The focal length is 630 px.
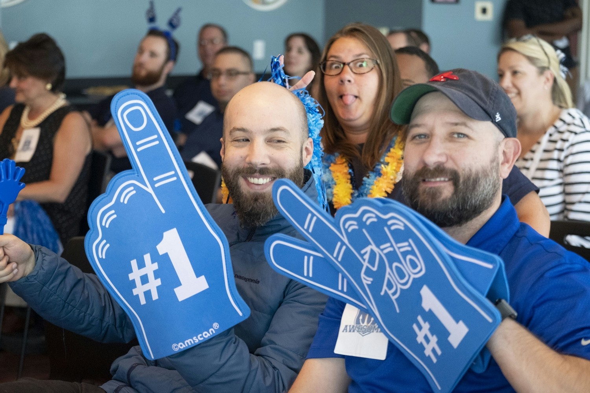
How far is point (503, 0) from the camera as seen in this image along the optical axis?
5.27 meters

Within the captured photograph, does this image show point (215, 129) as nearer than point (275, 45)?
Yes

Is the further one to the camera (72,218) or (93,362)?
(72,218)

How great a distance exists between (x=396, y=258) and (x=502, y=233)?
0.27 metres

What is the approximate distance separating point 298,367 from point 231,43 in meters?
5.34

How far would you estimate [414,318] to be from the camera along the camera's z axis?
3.44ft

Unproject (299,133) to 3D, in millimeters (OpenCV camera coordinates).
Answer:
(12, -163, 1611)

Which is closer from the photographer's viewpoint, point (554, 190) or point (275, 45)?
point (554, 190)

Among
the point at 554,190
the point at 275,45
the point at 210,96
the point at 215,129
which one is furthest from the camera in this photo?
the point at 275,45

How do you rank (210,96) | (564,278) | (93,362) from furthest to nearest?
(210,96)
(93,362)
(564,278)

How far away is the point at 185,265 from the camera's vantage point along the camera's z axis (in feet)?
4.00

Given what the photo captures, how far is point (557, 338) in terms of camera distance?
1002 millimetres

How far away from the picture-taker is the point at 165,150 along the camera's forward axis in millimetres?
1233

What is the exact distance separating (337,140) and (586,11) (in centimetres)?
377

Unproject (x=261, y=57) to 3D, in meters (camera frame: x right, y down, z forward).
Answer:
(-0.34, -1.43, 6.44)

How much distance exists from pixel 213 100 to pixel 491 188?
13.3ft

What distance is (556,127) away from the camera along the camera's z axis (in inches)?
101

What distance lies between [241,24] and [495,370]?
5.69 metres

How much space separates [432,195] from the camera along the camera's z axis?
3.94ft

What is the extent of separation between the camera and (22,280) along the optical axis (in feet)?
4.72

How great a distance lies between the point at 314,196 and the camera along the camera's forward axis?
62.8 inches

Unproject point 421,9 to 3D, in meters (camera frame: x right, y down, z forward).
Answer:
(1.06, -1.57, 5.28)

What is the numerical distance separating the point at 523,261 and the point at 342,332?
370 mm
